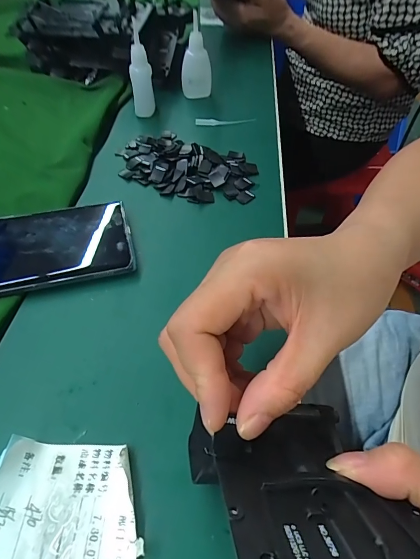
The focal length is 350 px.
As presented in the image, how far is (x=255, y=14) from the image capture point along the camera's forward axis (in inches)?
21.17

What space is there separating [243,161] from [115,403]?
243mm

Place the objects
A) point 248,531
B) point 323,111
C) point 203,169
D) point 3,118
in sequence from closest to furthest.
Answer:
point 248,531
point 203,169
point 3,118
point 323,111

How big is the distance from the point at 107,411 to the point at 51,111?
34.7cm

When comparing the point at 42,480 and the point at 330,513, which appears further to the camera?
the point at 42,480

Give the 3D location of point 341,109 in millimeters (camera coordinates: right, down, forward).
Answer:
(262, -340, 706)

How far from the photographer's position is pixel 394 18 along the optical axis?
530 mm

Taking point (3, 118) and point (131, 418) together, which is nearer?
point (131, 418)

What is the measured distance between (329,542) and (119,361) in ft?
0.443

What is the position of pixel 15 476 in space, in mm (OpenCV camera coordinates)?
(-87, 89, 159)

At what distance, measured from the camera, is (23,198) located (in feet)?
0.938

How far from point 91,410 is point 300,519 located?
4.62 inches

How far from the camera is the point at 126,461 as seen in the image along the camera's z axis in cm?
16.2

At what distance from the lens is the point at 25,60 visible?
44.7 centimetres

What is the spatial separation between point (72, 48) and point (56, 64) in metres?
0.035

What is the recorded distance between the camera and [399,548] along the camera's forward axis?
0.105 m

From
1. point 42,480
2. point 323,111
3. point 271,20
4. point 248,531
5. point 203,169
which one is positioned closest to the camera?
point 248,531

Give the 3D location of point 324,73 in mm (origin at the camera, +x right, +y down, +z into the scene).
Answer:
(215, -388, 666)

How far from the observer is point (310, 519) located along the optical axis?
11.1cm

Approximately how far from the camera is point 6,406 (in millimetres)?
188

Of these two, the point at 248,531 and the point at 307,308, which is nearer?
the point at 248,531

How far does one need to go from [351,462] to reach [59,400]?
0.475 feet

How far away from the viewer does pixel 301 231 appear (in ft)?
4.898
